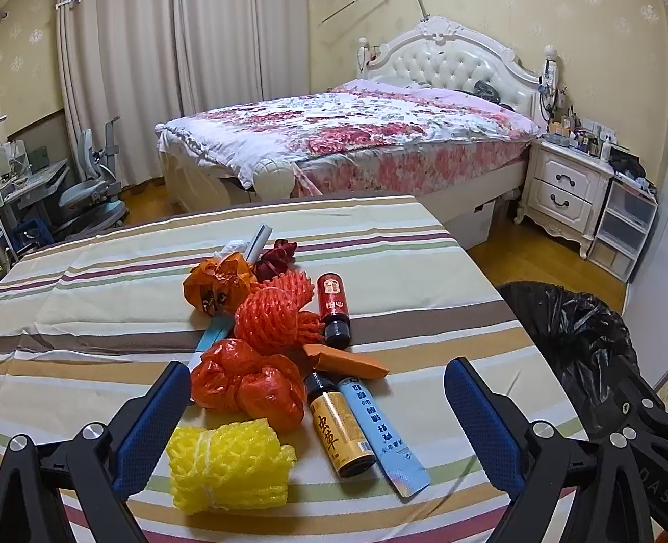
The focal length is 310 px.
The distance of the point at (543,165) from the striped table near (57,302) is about 2042 mm.
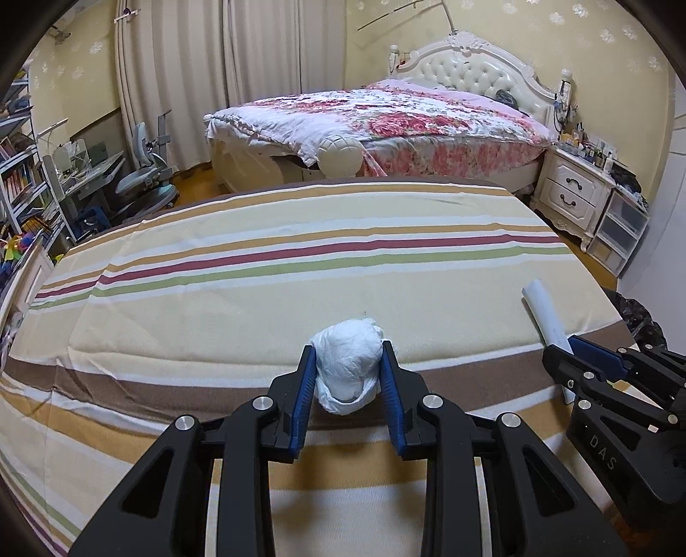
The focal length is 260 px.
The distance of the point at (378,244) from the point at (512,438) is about 186 mm.
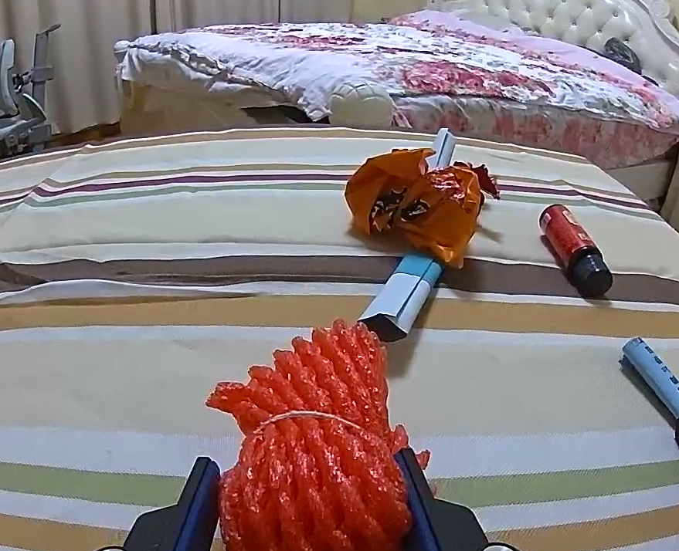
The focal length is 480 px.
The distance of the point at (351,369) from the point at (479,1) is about 2996 mm.
